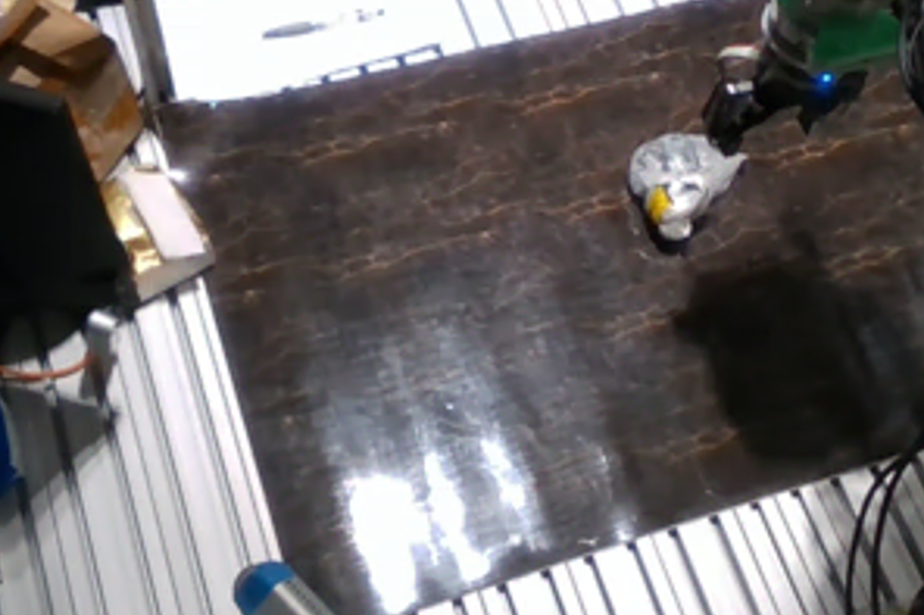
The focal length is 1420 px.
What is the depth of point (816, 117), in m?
1.33
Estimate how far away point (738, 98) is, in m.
1.23
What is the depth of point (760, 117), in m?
1.26
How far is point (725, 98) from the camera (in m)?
1.24
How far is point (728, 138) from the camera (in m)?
1.30
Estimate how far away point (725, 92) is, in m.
1.24
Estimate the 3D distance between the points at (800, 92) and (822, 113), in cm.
10.9
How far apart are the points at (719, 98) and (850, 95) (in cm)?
13.3
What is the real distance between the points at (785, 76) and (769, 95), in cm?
4.4
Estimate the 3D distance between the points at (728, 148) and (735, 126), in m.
0.04
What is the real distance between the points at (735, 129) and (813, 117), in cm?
10.0
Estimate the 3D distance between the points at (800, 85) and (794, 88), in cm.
0.7
